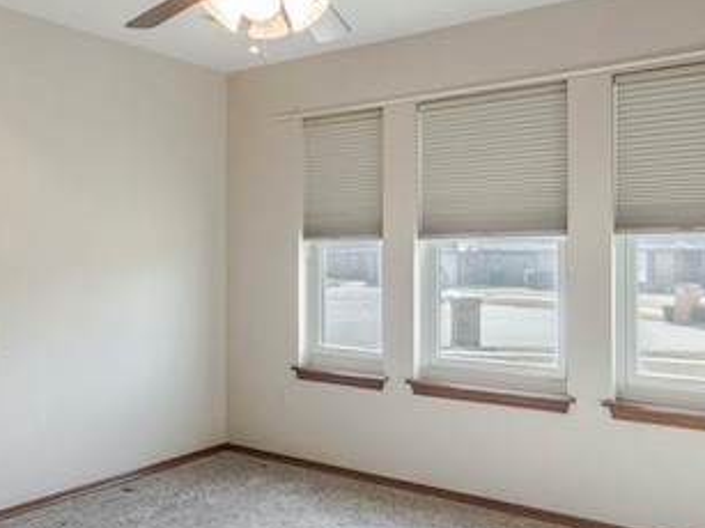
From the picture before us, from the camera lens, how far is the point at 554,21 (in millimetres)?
3726

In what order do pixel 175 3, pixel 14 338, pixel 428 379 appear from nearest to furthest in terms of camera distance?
pixel 175 3 → pixel 14 338 → pixel 428 379

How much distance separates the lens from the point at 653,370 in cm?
363

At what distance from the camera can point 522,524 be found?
366 centimetres

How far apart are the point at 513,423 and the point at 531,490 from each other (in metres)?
0.33

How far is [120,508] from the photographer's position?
11.8 ft

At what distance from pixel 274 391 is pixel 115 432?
3.41 feet

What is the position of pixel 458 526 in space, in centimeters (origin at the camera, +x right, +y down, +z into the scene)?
(48, 124, 358)

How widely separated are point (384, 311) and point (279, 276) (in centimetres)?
76

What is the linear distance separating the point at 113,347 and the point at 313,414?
4.17 ft

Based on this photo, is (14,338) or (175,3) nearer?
(175,3)

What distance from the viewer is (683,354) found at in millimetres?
3565

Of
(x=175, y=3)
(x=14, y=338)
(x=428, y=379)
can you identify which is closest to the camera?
(x=175, y=3)

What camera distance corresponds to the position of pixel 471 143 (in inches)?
157

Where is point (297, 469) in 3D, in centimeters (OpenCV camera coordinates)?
(-35, 123, 440)

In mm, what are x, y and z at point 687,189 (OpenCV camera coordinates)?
(1452, -330, 3488)

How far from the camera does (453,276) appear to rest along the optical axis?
4149 mm

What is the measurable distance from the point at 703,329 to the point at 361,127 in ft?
6.62

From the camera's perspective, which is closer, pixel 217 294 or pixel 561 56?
pixel 561 56

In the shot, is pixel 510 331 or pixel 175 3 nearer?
pixel 175 3

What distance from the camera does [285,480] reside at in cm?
417

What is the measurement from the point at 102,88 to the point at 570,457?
309cm

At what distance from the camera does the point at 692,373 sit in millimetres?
3538
